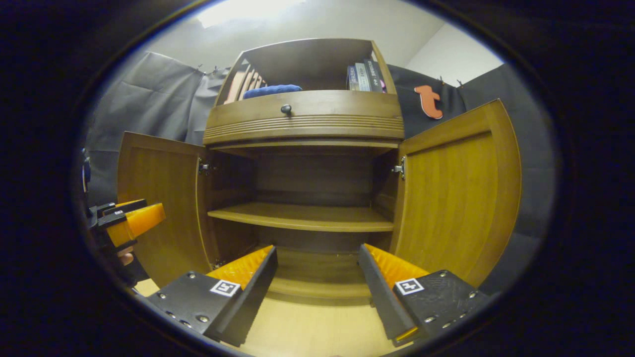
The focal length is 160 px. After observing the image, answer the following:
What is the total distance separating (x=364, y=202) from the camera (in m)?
0.423

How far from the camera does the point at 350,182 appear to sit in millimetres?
421

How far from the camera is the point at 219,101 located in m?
0.217

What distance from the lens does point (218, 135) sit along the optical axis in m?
0.198

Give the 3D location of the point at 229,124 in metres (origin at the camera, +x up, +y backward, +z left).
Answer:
(0.098, -0.196, 0.132)

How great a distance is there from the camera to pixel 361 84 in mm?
248

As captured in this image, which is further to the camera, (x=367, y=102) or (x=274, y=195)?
(x=274, y=195)

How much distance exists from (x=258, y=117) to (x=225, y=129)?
2.27 inches

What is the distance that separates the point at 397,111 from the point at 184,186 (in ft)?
1.040

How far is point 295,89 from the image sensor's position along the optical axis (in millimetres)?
207

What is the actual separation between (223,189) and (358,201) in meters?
0.335

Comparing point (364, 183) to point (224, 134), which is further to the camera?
point (364, 183)

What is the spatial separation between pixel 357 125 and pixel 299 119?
74 mm

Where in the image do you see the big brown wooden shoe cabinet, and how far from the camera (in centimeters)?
(302, 124), 18.7 centimeters

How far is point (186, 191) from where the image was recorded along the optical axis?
0.558ft

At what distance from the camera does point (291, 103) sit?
187mm

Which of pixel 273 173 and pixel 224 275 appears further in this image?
pixel 273 173

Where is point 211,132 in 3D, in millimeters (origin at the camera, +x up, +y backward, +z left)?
(91, -199, 170)
